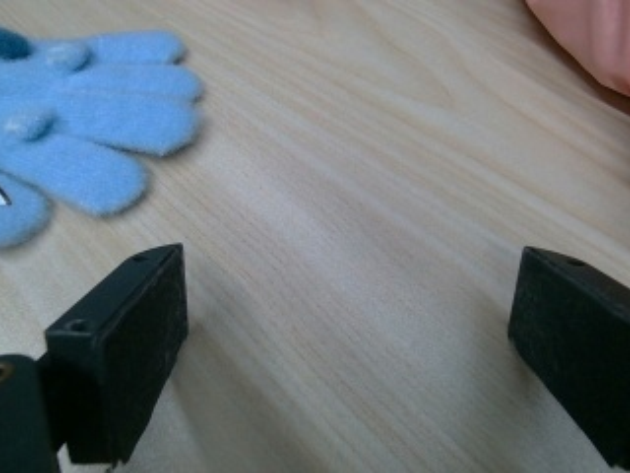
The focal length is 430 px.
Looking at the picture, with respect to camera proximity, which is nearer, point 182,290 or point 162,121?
point 182,290

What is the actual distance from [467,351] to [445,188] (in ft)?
0.155

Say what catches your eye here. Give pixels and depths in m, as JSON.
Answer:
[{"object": "matching monster-face glove", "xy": [28, 138], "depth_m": 0.123}]

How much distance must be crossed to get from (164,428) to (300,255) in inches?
2.02

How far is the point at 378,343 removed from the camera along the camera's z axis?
0.102m

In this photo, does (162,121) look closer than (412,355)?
No

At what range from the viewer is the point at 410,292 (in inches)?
4.26

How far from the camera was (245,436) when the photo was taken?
9.1 centimetres

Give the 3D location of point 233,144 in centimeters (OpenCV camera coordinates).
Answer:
(-2.5, -2.8, 13.1)

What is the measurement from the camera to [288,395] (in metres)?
0.096

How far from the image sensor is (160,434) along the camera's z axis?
0.299ft

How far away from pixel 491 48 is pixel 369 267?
0.101 m

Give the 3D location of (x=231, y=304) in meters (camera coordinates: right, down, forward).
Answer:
(-0.021, 0.017, 0.106)

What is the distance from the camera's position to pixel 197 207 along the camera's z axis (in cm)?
12.0

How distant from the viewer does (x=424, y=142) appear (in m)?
0.133

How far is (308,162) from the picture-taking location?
0.128m

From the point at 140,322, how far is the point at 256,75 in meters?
0.105
